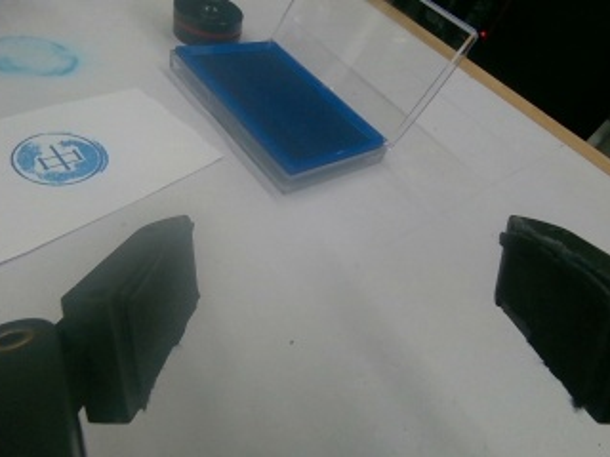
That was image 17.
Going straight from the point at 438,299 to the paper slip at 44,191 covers 19.8 cm.
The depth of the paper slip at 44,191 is 19.1 cm.
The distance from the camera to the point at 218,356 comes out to 16.1 cm.
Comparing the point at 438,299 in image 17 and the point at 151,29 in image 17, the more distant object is the point at 151,29 in image 17.
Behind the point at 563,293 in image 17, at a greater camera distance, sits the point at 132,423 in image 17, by 6.5 cm.
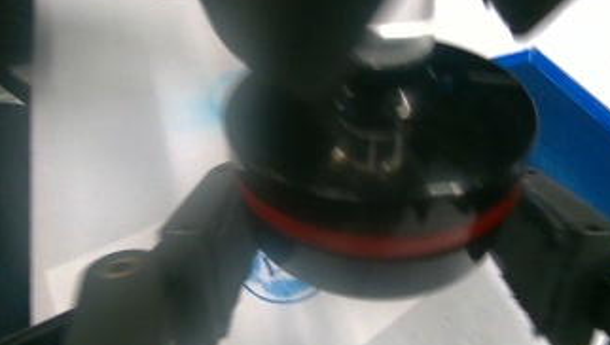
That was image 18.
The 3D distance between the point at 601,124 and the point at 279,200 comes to 18.8 cm.
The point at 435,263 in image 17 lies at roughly 23.1 cm from the camera.
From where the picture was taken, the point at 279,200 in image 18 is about 8.5 cm away.
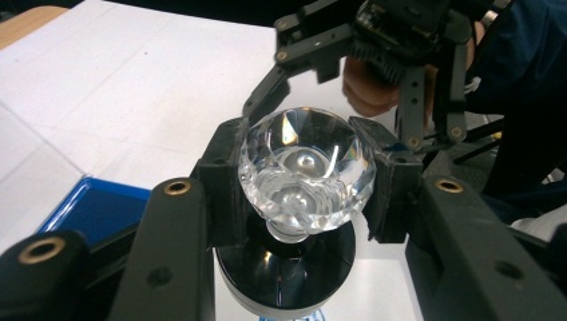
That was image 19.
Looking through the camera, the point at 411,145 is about 15.5 cm away.
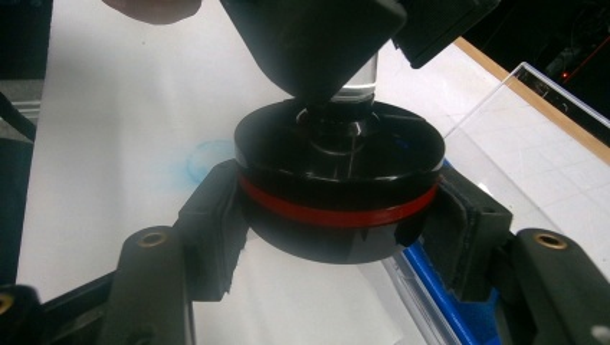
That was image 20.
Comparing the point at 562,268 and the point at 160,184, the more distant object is the point at 160,184.
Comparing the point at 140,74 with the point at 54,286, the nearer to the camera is the point at 54,286.
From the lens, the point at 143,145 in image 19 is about 27.2 cm away.
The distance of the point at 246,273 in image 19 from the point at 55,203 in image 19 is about 21.2 cm.
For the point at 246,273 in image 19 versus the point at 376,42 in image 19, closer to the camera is the point at 246,273 in image 19.
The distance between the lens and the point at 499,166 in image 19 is 41.5 cm.
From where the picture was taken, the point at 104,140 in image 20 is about 20.3 cm away.
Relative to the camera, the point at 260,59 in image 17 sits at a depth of 30.2 cm.
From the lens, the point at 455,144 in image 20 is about 29.1 cm away.
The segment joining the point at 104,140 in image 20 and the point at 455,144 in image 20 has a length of 28.6 cm.
